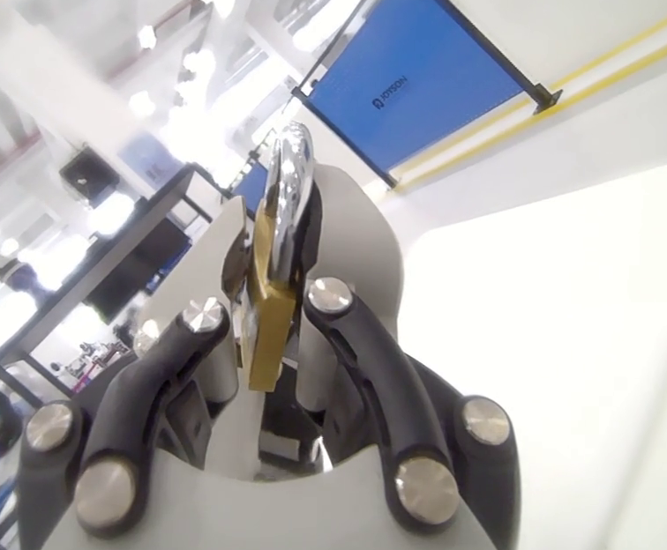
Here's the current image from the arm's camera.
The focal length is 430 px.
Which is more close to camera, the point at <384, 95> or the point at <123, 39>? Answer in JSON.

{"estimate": "point at <384, 95>"}

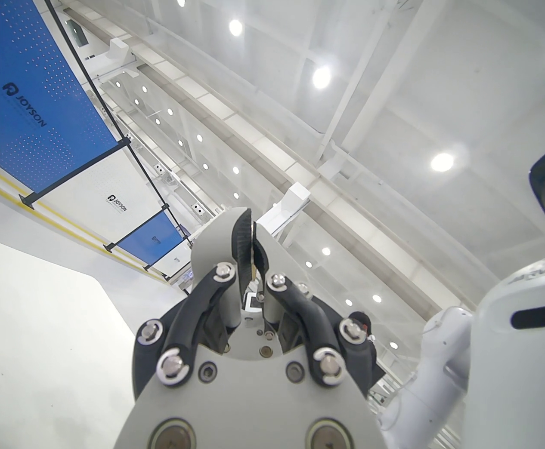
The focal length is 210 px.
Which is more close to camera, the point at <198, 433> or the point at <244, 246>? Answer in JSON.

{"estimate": "point at <198, 433>"}

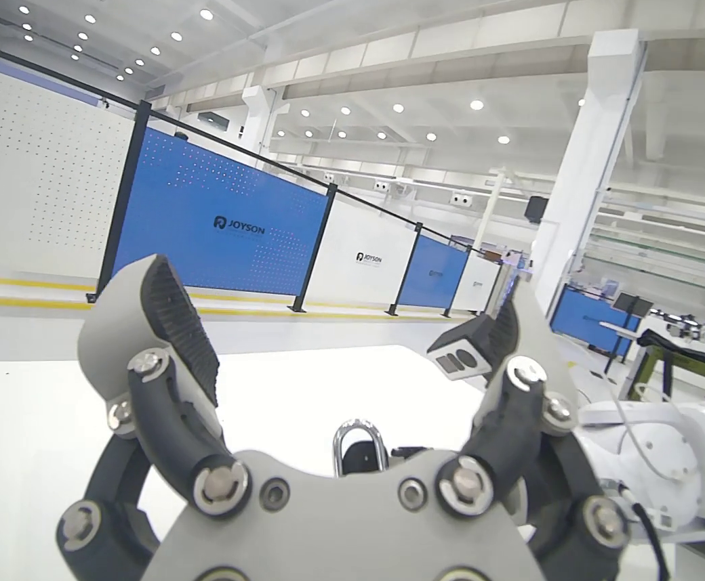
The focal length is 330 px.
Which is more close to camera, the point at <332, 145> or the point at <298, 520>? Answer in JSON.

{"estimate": "point at <298, 520>"}

